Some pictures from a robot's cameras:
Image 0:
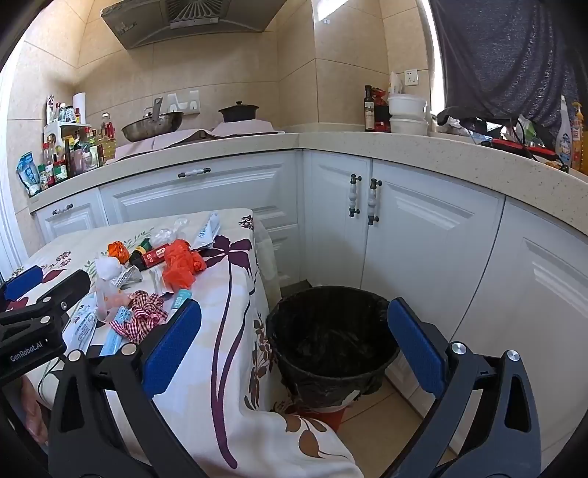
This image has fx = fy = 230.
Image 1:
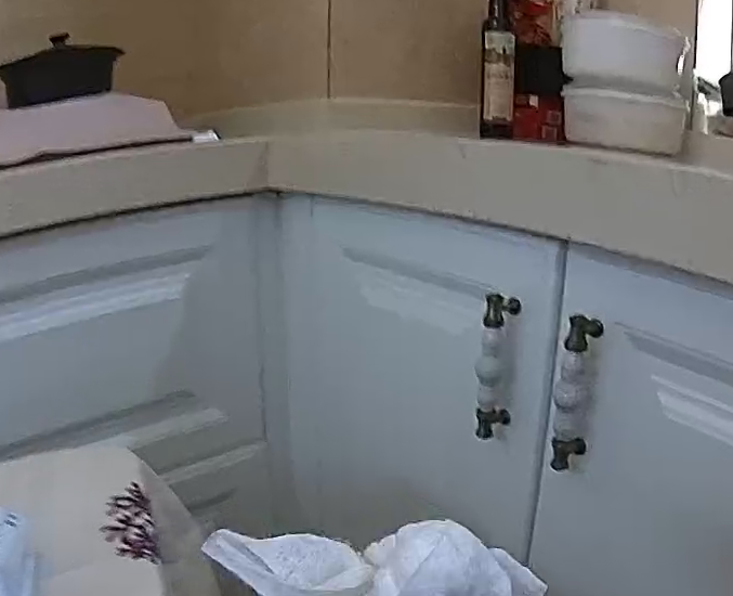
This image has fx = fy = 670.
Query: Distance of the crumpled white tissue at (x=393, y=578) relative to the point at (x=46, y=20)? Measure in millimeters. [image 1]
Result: Approximately 1210 millimeters.
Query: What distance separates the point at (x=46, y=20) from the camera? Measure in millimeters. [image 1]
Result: Approximately 1019 millimeters.
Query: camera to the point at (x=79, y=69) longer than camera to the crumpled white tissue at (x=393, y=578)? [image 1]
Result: Yes.
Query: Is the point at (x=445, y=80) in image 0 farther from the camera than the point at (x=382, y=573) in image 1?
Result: Yes.
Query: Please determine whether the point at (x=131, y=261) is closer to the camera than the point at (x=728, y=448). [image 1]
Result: No.
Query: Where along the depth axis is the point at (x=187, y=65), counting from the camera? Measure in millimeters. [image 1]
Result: Approximately 1195 millimeters.
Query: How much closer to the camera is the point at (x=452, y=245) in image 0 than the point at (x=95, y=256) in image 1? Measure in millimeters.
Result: 297 millimeters.
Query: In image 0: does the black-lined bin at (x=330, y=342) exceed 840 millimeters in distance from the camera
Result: No.
